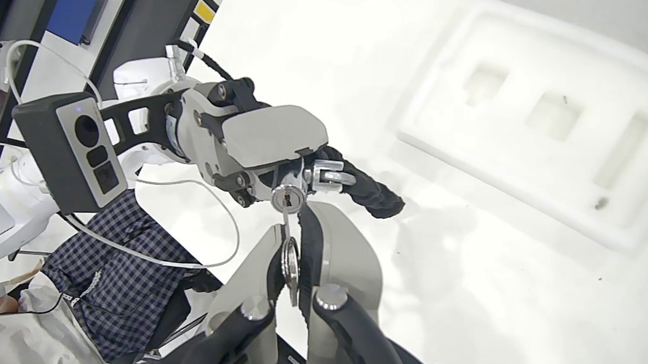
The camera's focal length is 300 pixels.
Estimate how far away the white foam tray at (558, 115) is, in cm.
35.6
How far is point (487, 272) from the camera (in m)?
0.399
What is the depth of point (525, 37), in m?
0.360
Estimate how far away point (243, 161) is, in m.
0.162
